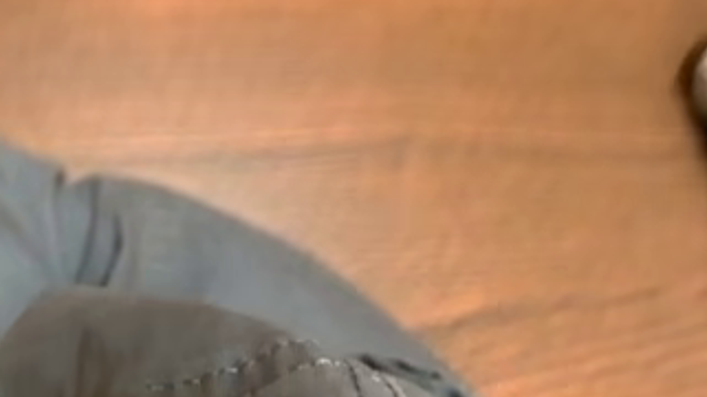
[request] What's the 3D distance the spot at pixel (591, 265) to the spot at pixel (14, 25)?
A) 9 inches
B) 14 inches
[reply] B) 14 inches
[request] What's the 3D distance the spot at pixel (564, 126) to the spot at pixel (452, 69)?
A) 5 inches
B) 3 inches
C) 2 inches
D) 1 inch
[reply] B) 3 inches
[request] What's the 3D distance the spot at pixel (602, 40) to the spot at pixel (644, 115)? A rough figure will do.
[reply] 2 inches
[request] Say the depth of the spot at pixel (564, 126).
A) 8 inches
B) 39 inches
C) 18 inches
D) 86 inches
[reply] C) 18 inches
